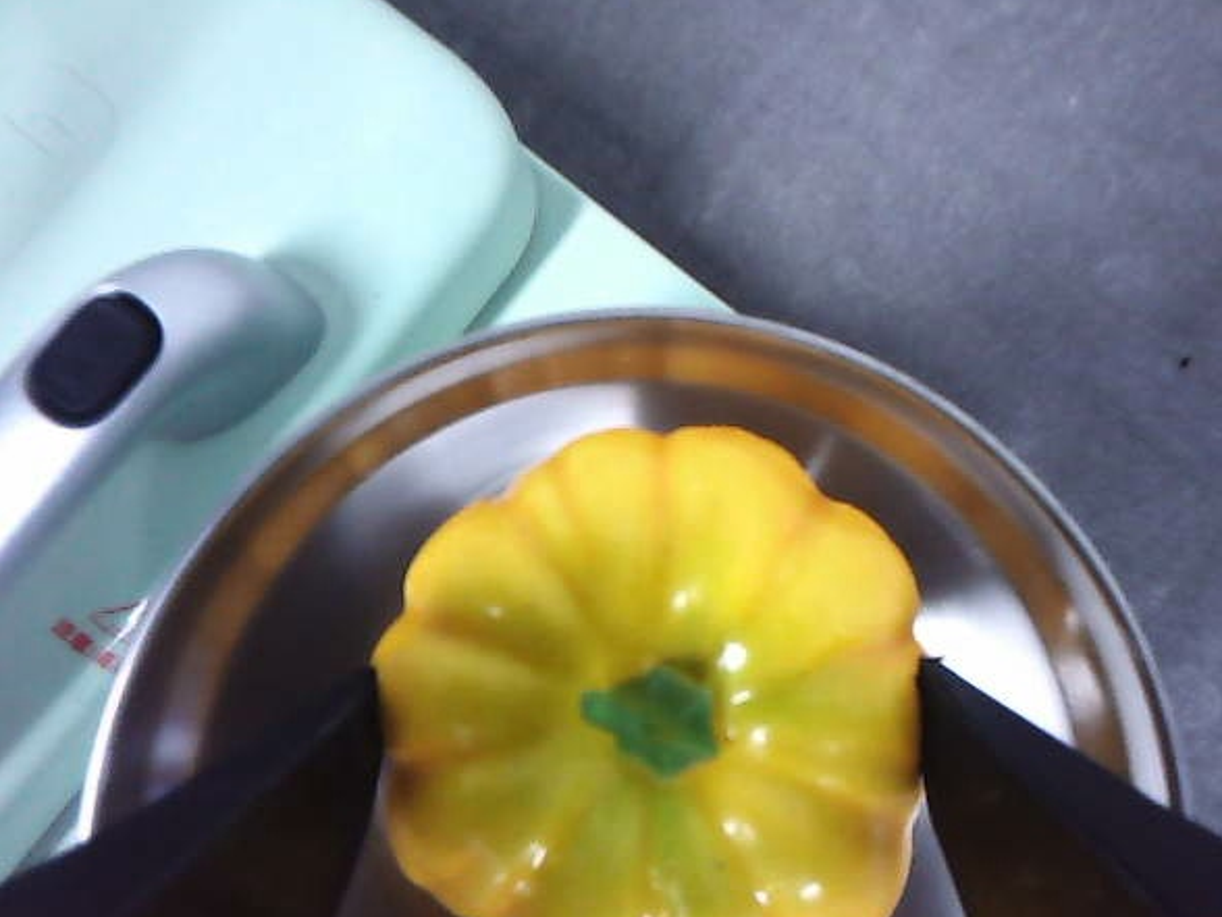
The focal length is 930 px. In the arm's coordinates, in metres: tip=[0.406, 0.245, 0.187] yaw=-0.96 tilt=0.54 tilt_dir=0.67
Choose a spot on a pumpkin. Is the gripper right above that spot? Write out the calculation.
Pumpkin: at (661, 693)
Spot straight below the gripper: (653, 696)
Offset right in the picture ≈ 0.001 m
Offset up in the picture ≈ 0.002 m
Picture right, in the arm's axes = (cos(yaw), sin(yaw)) = (cos(-0.96), sin(-0.96)) = (0.574, -0.819)
Picture up, in the arm's axes = (-sin(yaw), cos(yaw)) = (0.819, 0.574)
Move = offset right × picture right + offset up × picture up = 0.001 × (0.574, -0.819) + 0.002 × (0.819, 0.574) = (0.002, 0.000) m
Goal = tip + move = (0.406, 0.245) + (0.002, 0.000) = (0.408, 0.245) m
Distance to move = √(0.002² + 0.000²) = 0.002 m
Lined up (within 0.02 m)? 0.002 < 0.02, so yes
